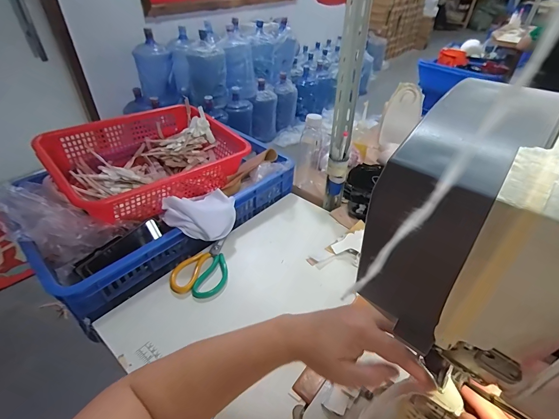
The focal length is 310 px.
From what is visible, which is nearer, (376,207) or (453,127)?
(453,127)

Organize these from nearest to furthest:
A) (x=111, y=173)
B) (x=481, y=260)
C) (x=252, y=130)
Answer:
(x=481, y=260)
(x=111, y=173)
(x=252, y=130)

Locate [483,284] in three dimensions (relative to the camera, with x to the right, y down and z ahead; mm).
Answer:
(92, 34, 141)

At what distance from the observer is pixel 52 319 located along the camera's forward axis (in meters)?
1.37

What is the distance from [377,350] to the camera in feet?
0.92

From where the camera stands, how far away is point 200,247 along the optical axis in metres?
0.68

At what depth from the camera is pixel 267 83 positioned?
7.600 feet

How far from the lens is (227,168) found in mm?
784

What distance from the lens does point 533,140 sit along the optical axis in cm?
13.0

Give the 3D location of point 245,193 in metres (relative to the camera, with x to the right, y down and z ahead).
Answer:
(-0.077, -0.036, 0.715)

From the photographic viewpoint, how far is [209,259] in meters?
0.63

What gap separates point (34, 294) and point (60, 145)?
0.99 metres

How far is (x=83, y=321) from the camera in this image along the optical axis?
551 millimetres

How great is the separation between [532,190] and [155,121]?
0.91 metres

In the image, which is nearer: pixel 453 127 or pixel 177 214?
pixel 453 127

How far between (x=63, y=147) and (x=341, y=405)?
0.78 m

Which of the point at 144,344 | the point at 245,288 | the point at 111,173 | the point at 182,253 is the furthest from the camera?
the point at 111,173

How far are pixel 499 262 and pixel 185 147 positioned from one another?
2.616 ft

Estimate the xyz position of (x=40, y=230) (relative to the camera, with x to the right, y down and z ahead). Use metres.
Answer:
(-0.432, 0.038, 0.563)

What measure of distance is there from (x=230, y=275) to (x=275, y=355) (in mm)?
307

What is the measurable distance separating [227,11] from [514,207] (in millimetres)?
2726

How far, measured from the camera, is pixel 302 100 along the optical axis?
266.6cm

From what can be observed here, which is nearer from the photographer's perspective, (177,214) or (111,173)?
(177,214)
